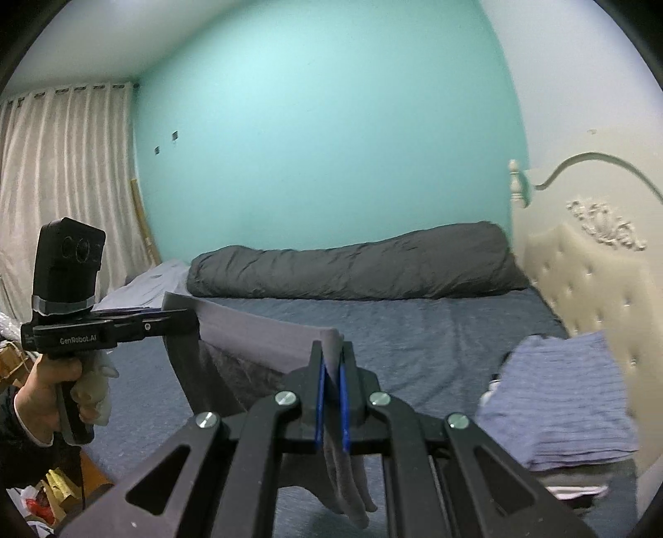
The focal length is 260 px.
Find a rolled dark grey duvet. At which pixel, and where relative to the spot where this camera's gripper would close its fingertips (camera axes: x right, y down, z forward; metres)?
(352, 269), offset (0.093, -0.109, 1.040)

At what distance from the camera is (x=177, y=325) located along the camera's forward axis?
6.32 inches

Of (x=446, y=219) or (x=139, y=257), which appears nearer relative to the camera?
(x=446, y=219)

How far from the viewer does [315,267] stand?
1227 millimetres

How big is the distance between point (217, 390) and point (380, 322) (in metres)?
0.866

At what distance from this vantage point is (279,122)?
49.16 inches

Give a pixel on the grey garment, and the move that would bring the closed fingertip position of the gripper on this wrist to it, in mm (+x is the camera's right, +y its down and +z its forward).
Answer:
(257,335), offset (-45, -7, 14)

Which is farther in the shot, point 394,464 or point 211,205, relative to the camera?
point 211,205

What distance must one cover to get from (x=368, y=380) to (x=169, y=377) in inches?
39.03

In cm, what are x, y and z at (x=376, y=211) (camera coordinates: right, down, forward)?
(23.0, -38.8, 129.0)

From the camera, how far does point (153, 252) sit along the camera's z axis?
6.268ft

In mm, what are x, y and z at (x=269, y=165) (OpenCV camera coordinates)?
(-371, -712, 1368)

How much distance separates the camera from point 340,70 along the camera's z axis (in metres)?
1.028

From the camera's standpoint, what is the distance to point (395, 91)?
99.6 centimetres

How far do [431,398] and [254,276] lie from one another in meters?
1.050

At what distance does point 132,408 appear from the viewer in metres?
0.619

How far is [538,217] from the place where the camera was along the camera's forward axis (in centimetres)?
77.8

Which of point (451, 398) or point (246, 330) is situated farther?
point (451, 398)

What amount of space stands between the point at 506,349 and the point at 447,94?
3.899ft
